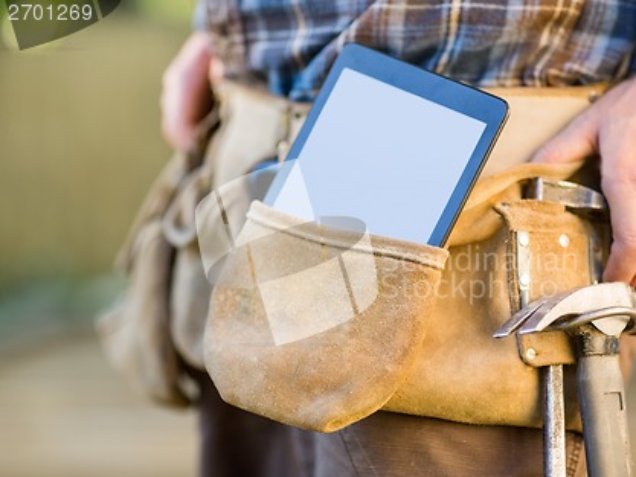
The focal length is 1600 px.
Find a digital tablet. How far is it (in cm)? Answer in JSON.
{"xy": [388, 148], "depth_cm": 125.0}
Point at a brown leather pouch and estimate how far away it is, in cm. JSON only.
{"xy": [318, 320], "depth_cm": 120.1}
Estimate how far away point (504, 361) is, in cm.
123.8
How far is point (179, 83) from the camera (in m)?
1.78
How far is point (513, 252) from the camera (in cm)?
124.7
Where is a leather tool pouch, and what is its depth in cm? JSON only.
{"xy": [394, 314], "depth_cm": 118.9}
